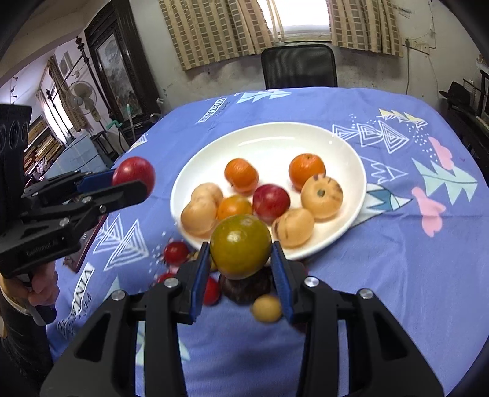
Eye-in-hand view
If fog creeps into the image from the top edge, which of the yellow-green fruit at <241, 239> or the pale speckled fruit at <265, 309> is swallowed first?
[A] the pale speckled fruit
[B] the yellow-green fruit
[B]
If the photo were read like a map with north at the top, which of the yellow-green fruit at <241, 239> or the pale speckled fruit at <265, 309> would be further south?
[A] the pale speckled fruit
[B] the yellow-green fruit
[A]
